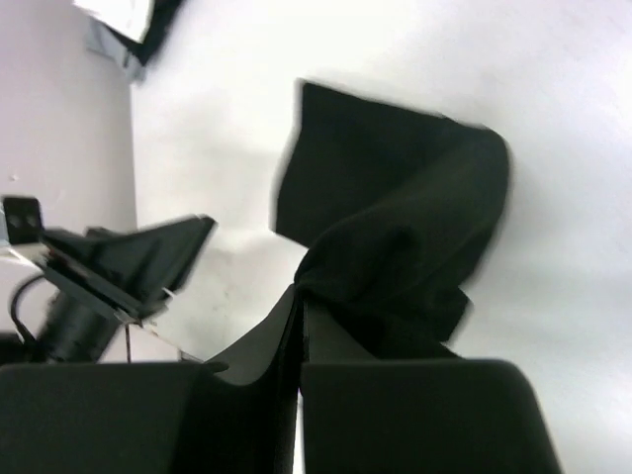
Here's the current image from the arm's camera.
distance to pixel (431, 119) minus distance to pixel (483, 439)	28.2 centimeters
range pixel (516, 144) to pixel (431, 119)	6.9 centimeters
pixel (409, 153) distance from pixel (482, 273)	11.2 centimeters
